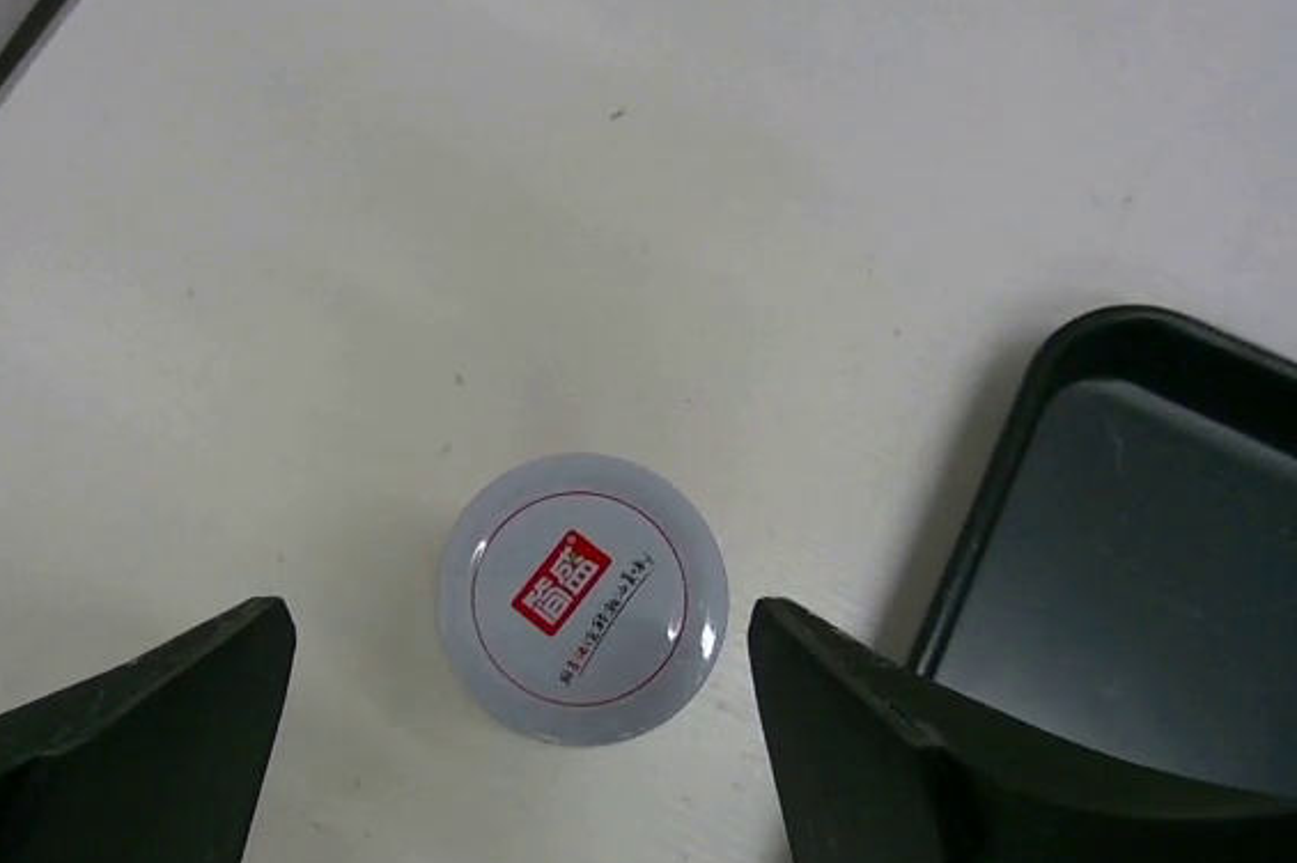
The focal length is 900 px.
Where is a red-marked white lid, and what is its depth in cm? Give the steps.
Pixel: (586, 597)
Edges: (583, 455), (583, 742)
Apparent size = 742 - 455 = 287 px
Physical size: about 5.8 cm
Distance from the camera = focal length * physical size / apparent size = 900 * 5.8 / 287 = 18.2 cm
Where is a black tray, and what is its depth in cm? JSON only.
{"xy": [1116, 604], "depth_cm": 27.7}
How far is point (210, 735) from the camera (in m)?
0.117
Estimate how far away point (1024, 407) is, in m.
0.266
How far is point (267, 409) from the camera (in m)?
0.293
